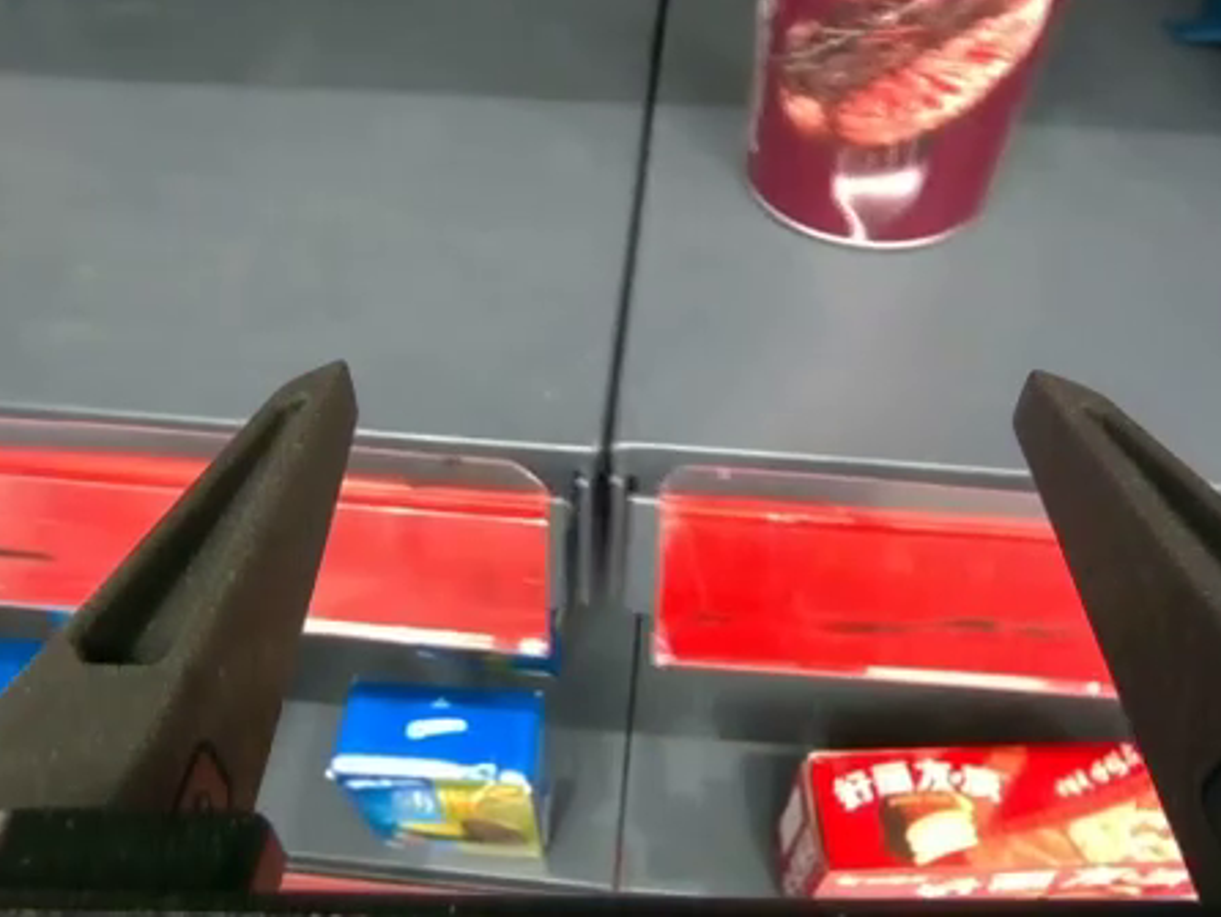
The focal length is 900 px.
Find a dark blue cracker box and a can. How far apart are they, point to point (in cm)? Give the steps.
Dark blue cracker box: pixel (433, 765), depth: about 46.5 cm
Can: pixel (902, 17), depth: about 18.3 cm
Offset in the image plane: about 30.6 cm
Depth offset = 46.5 - 18.3 = 28.2 cm
Total distance = sqrt(offset in the image plane^2 + depth offset^2) = sqrt(30.6^2 + 28.2^2) = 41.6 cm
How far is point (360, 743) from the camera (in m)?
0.472
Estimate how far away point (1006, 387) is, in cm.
20.0
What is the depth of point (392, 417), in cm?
19.6
